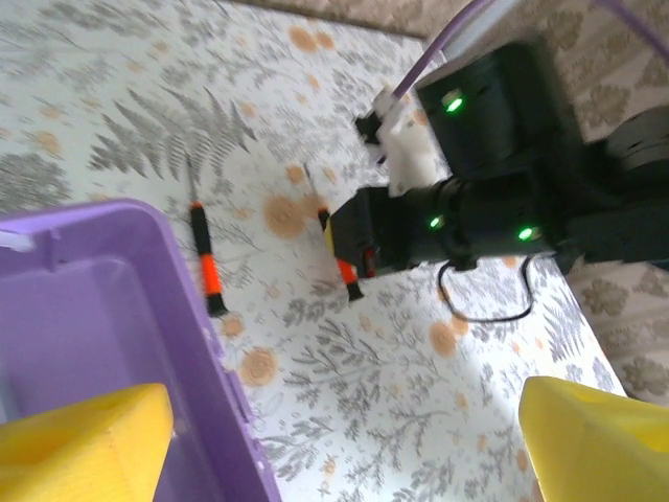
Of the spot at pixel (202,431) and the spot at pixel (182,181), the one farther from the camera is the spot at pixel (182,181).
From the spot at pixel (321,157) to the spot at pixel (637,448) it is 41.9 centimetres.
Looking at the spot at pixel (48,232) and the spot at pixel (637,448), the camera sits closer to the spot at pixel (637,448).
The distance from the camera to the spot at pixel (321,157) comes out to 45.3 centimetres.
